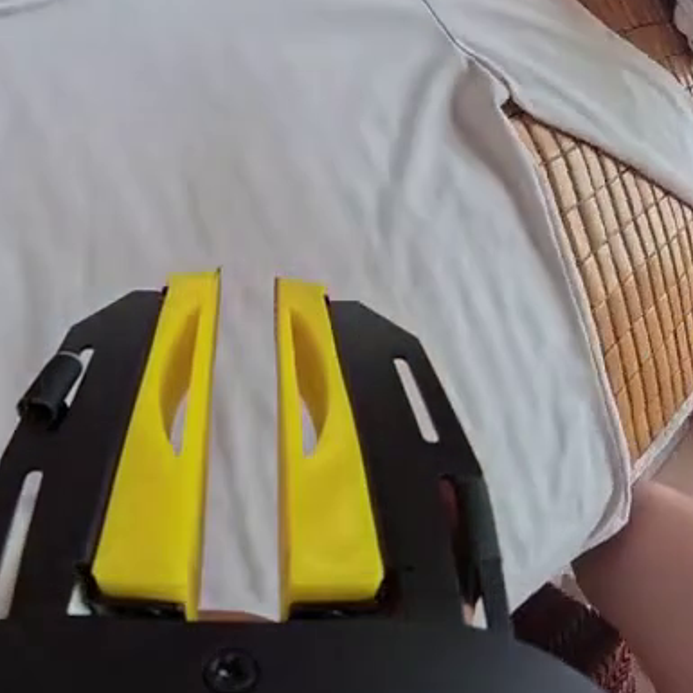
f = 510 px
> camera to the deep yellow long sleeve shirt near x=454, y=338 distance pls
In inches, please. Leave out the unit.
Not found
> What's the camera's distance to the spot at pixel x=150, y=72 in inches? Leave out the unit.
9
> depth of the flat white long-sleeved cotton shirt near x=135, y=112
In inches, please. Leave out the unit.
9
